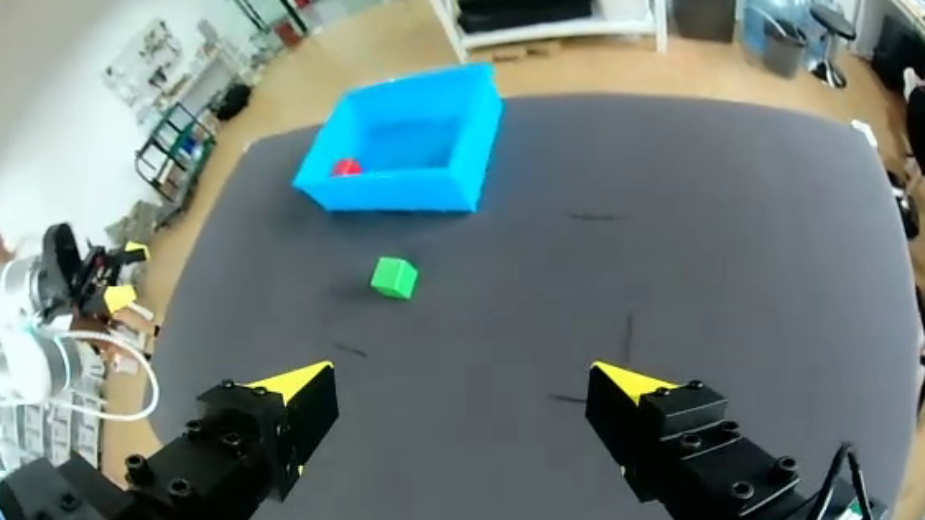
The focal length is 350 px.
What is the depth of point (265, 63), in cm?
338.5
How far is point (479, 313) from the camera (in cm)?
30.8
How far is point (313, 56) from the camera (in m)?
2.788
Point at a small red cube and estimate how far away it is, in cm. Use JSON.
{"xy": [348, 165], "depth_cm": 42.4}
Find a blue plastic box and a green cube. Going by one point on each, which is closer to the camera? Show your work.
Blue plastic box: pixel (417, 132), depth ≈ 45.5 cm
Green cube: pixel (395, 277), depth ≈ 32.2 cm
Comparison: 32.2 < 45.5
Closer: green cube
